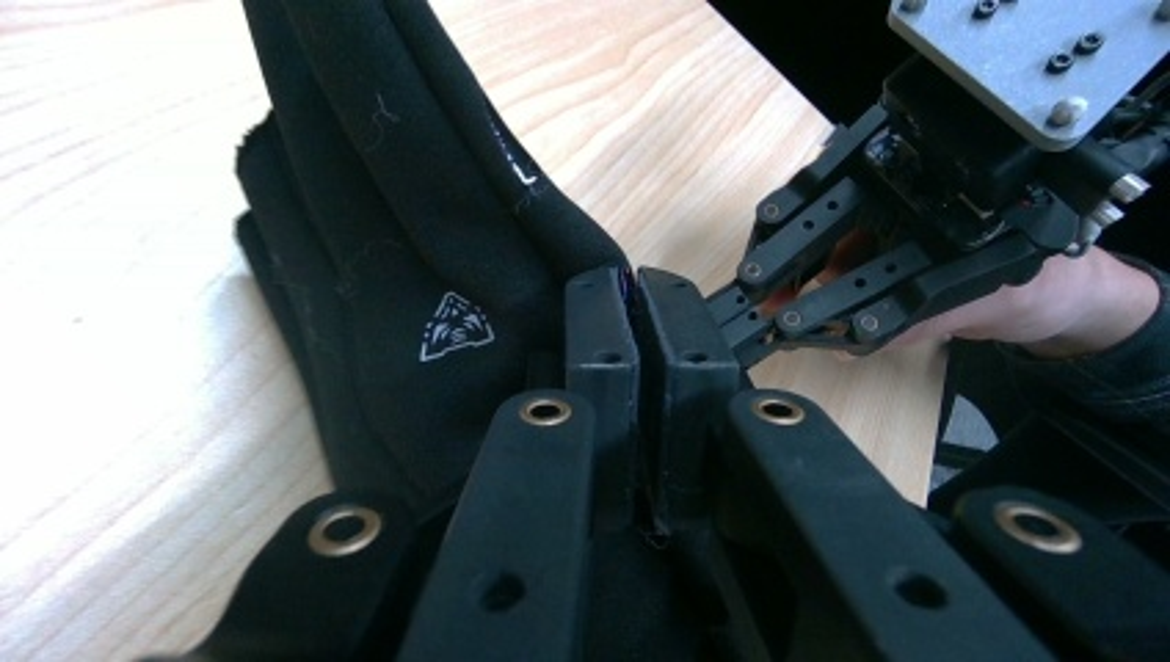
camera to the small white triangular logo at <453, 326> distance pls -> That's 12.5 cm.
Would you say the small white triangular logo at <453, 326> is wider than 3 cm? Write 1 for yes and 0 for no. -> 0
